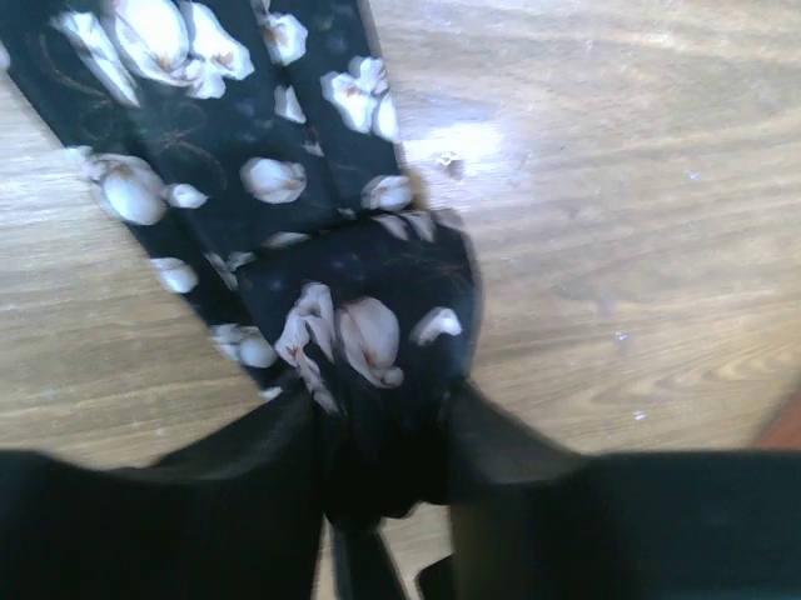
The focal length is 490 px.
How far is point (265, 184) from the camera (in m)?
0.110
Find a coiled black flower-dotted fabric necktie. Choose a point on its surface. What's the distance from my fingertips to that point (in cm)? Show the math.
Where the fingertips would meet: at (382, 367), depth ≈ 14.9 cm
Coiled black flower-dotted fabric necktie: at (229, 125), depth ≈ 10.3 cm
Forward = object depth − fingertip depth = 10.3 − 14.9 = -4.6 cm
Right of the fingertips ≈ -3.0 cm
Down from the fingertips ≈ -5.7 cm
Straight-line distance = √(forward² + right² + down²) = √((-4.6)² + (-3.0)² + (-5.7)²) = 7.9 cm
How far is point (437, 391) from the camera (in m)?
0.114
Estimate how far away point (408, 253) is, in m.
0.112
